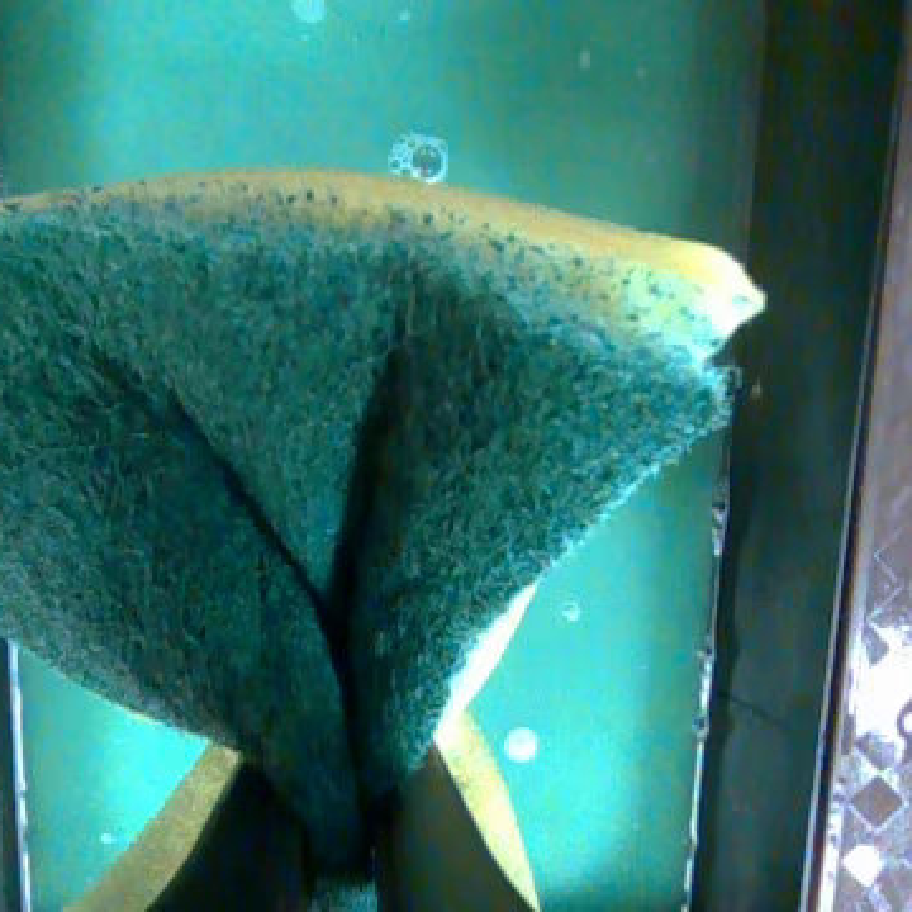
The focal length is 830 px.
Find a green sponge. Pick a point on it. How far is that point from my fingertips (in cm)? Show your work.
Where the fingertips would meet: at (340, 748), depth ≈ 9.5 cm
Green sponge: at (264, 404), depth ≈ 6.6 cm
Ahead = object depth - fingertip depth = 6.6 - 9.5 = -2.9 cm
Right of the fingertips ≈ -0.6 cm
Down from the fingertips ≈ -3.8 cm
Total distance = √(ahead² + right² + down²) = √((-2.9)² + (-0.6)² + (-3.8)²) = 4.8 cm
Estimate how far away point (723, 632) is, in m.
0.20
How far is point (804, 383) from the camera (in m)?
0.18
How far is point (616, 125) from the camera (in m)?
0.19
